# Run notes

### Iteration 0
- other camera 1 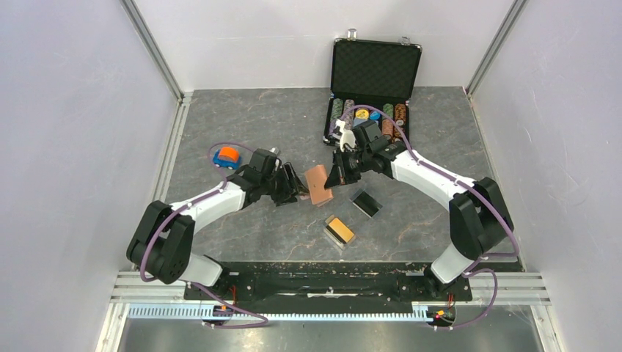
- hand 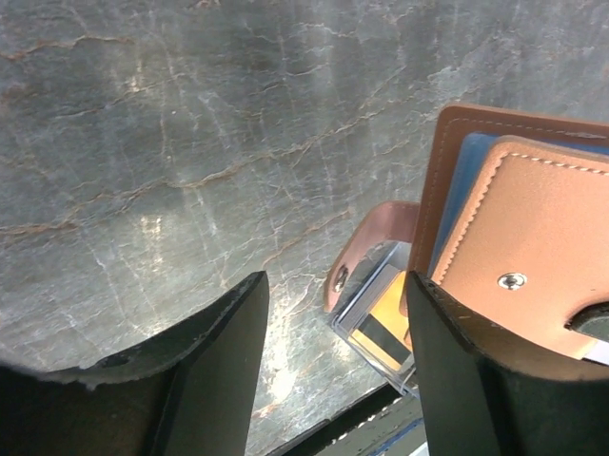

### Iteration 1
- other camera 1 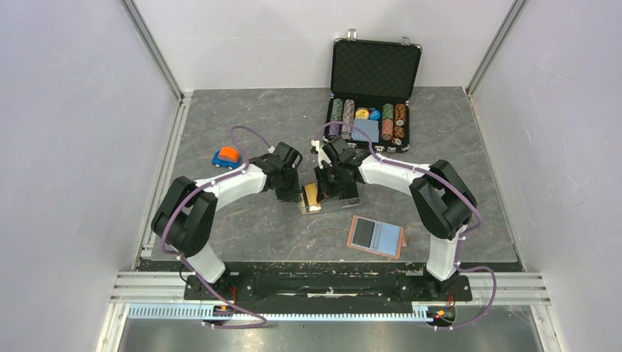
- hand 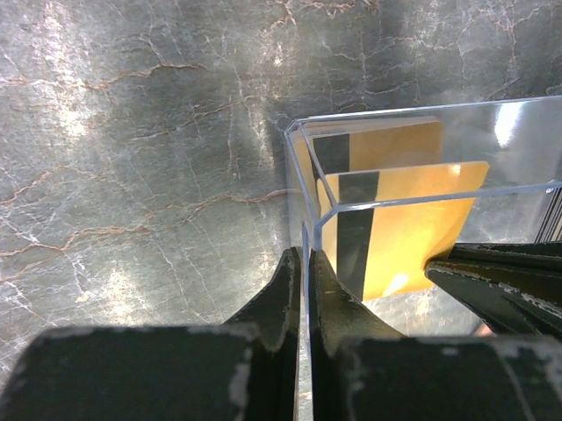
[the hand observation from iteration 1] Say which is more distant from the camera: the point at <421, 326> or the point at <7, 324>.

point at <421, 326>

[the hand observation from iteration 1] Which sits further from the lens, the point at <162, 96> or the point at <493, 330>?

point at <493, 330>

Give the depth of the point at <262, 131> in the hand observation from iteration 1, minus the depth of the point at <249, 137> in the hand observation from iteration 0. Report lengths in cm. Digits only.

-3.4

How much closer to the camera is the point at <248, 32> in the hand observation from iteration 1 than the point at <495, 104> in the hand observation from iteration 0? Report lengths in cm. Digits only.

15.2

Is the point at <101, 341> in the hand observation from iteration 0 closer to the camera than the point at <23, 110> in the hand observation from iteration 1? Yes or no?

no

